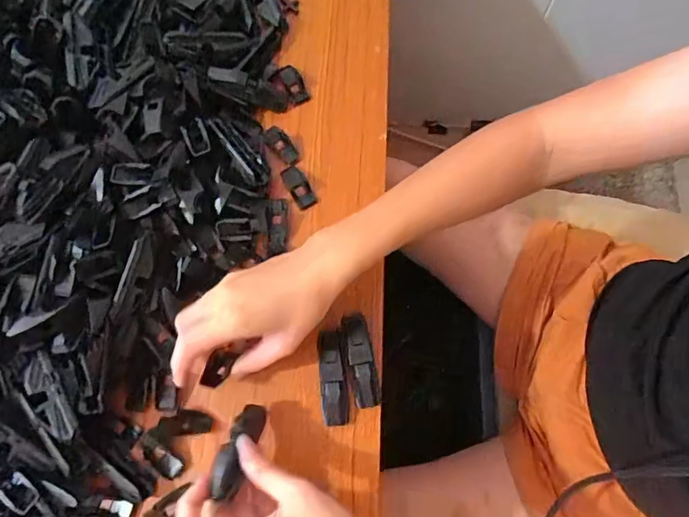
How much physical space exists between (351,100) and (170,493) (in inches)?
14.94

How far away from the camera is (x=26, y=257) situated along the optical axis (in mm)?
365

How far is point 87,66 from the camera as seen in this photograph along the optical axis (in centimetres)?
41.0

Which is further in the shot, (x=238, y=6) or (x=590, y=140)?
(x=238, y=6)

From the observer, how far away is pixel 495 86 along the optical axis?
110.1 cm

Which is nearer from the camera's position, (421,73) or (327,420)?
(327,420)

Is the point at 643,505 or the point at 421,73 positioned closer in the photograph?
the point at 643,505

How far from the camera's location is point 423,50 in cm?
102.3

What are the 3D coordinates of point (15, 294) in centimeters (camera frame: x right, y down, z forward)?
(-24.0, 2.6, 35.7)

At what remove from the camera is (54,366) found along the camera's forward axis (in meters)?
0.351

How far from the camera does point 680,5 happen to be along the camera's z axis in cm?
84.1

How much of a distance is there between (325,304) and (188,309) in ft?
0.320

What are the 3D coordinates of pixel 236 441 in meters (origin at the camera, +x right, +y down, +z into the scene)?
(-0.074, 0.125, 0.332)

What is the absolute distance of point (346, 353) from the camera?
377mm

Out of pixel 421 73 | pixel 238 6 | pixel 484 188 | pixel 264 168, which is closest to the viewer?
pixel 484 188

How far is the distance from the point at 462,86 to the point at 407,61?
0.478 ft

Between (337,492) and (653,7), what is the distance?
0.925m

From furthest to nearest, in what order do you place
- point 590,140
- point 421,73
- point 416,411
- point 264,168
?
point 421,73, point 416,411, point 264,168, point 590,140

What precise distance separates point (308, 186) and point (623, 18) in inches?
28.87

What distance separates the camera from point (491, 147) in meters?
0.351

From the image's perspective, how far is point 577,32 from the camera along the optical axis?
2.813 ft

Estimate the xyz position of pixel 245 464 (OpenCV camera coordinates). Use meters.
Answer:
(-0.065, 0.136, 0.322)

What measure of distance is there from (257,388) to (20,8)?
1.273ft
